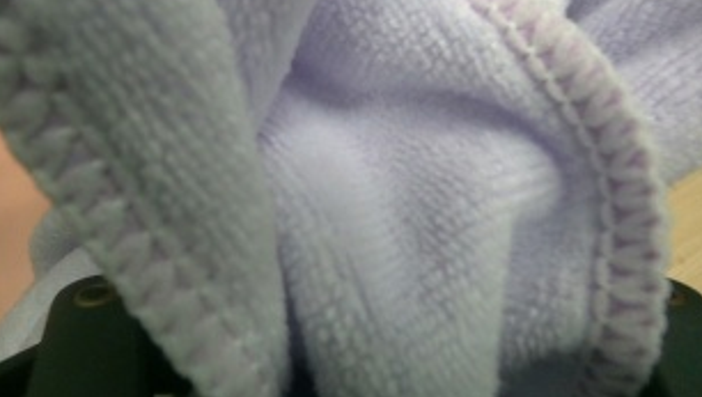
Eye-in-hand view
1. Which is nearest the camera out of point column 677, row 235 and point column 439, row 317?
point column 439, row 317
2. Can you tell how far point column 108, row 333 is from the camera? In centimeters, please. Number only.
6.6
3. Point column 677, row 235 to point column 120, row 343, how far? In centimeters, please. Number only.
39.7
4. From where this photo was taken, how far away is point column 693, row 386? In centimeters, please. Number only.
6.3
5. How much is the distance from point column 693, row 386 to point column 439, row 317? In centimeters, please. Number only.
3.0
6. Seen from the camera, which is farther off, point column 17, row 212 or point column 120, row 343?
point column 17, row 212
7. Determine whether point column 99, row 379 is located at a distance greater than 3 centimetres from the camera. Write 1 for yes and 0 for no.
1
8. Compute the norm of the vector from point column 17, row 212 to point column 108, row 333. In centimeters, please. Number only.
20.8
